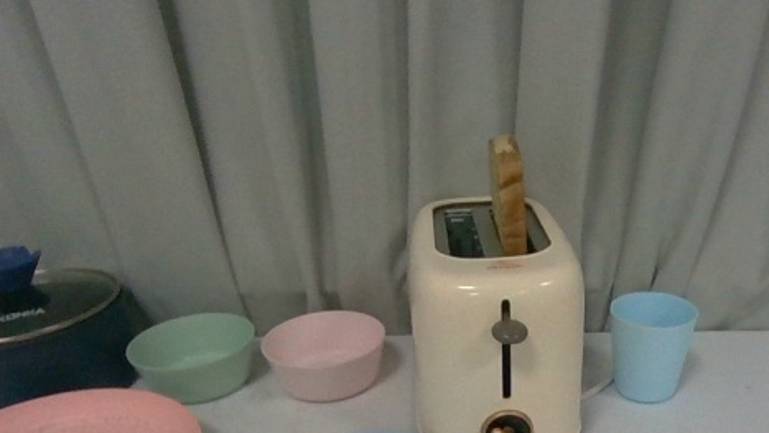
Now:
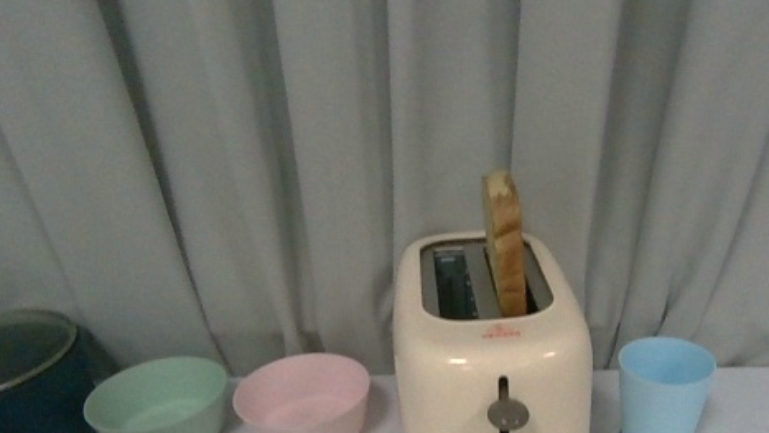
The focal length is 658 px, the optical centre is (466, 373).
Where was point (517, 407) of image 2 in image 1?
[518, 326]
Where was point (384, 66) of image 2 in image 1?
[403, 45]
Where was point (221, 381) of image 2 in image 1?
[248, 334]
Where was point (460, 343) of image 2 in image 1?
[467, 273]
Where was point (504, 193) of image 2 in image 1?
[508, 150]
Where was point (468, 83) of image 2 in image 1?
[477, 60]
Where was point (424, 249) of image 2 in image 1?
[436, 209]
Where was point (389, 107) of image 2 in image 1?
[406, 82]
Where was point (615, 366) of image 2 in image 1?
[608, 325]
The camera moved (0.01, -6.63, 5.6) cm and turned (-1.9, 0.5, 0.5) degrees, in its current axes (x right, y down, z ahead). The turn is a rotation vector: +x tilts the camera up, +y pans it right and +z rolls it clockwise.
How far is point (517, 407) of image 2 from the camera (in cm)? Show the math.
Match in image 1: (518, 326)
Lens distortion: small
With the camera's turn undone = (518, 326) rotated by (1.9, -0.5, -0.5) degrees = (512, 304)
Shift in y = 304 - 407 = -103 px
Pixels from centre = 304 - 373 = -69 px
Depth = (focal length · move down - pixels from centre · move ahead) / shift = (658 · (-6.63) - (-69) · 5.6) / (-103) = (-4362.54 - (-386.4)) / (-103) = -3976.14 / (-103) = 38.6 cm
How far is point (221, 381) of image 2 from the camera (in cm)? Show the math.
Match in image 1: (248, 334)
Lens distortion: small
With the camera's turn undone = (248, 334) rotated by (1.9, -0.5, -0.5) degrees = (241, 314)
Shift in y = 314 - 381 = -67 px
Pixels from centre = 314 - 373 = -59 px
Depth = (focal length · move down - pixels from centre · move ahead) / shift = (658 · (-6.63) - (-59) · 5.6) / (-67) = (-4362.54 - (-330.4)) / (-67) = -4032.14 / (-67) = 60.2 cm
